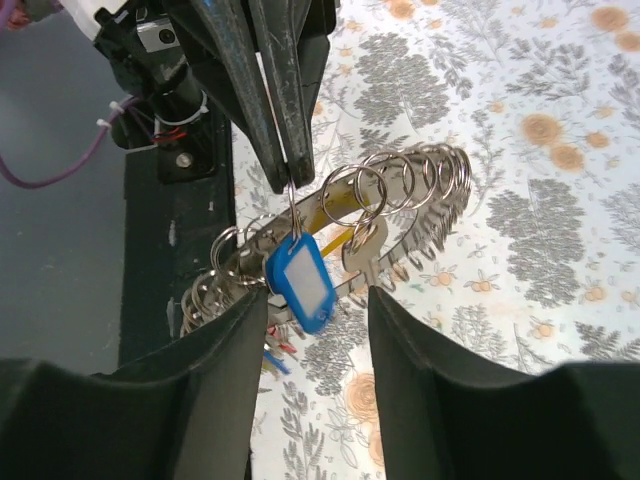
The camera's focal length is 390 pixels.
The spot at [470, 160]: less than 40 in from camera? yes
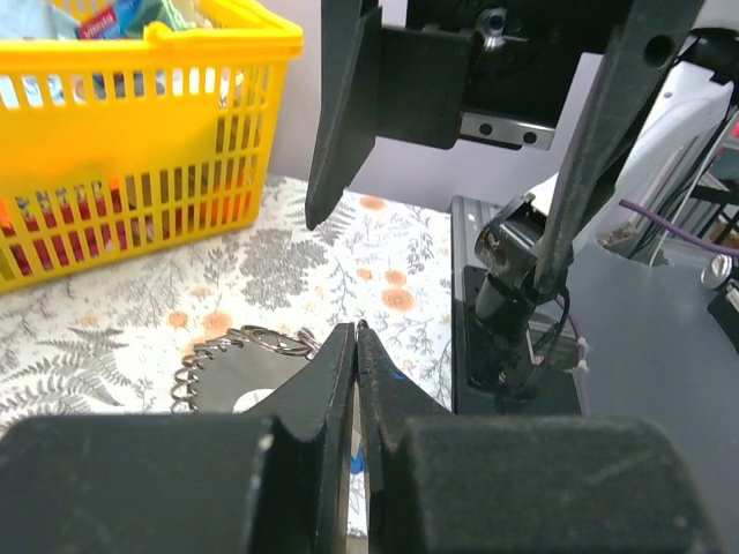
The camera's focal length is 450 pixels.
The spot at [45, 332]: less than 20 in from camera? yes
